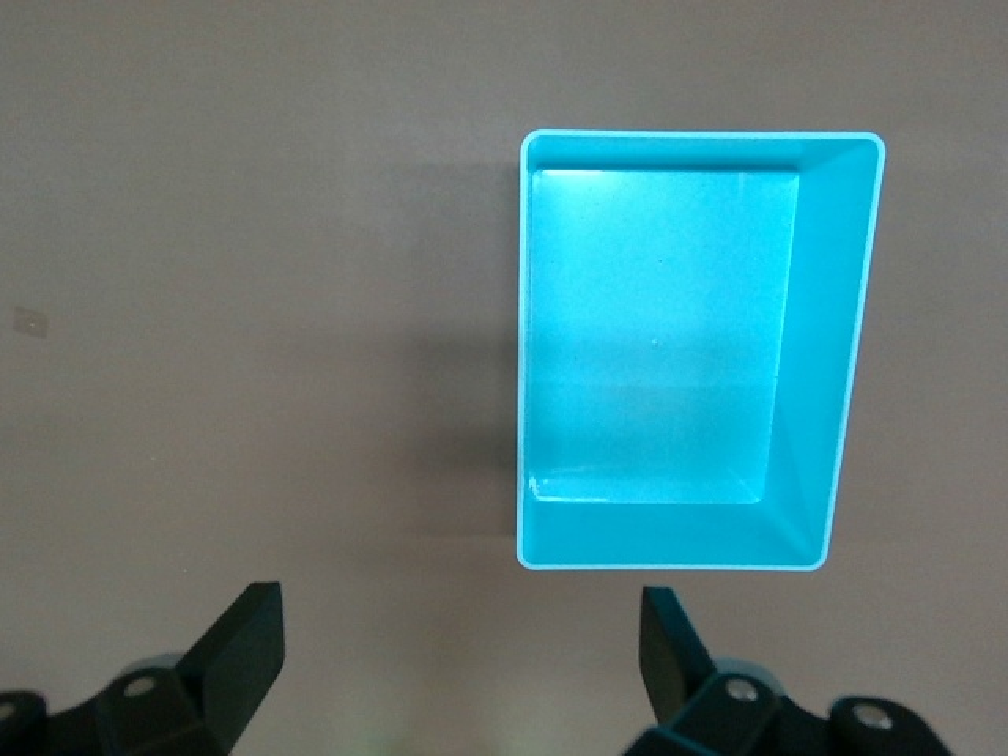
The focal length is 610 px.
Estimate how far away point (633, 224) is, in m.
0.505
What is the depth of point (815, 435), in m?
0.473
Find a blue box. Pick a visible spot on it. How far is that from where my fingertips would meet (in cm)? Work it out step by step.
Where the fingertips would meet: at (467, 602), depth ≈ 16.4 cm
Blue box: at (695, 271), depth ≈ 51.4 cm
Ahead = object depth - fingertip depth = 51.4 - 16.4 = 35.0 cm
Right of the fingertips ≈ 16.9 cm
Down from the fingertips ≈ -15.2 cm
Total distance = sqrt(ahead^2 + right^2 + down^2) = sqrt(35.0^2 + 16.9^2 + (-15.2)^2) = 41.7 cm
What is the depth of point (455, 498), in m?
0.564
